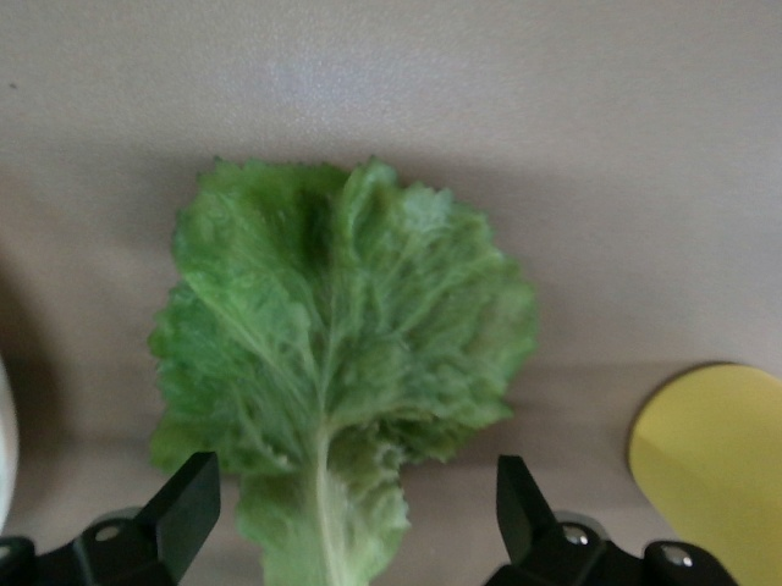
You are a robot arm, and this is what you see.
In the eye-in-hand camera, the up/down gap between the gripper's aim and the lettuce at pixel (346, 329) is 2.0 inches up.
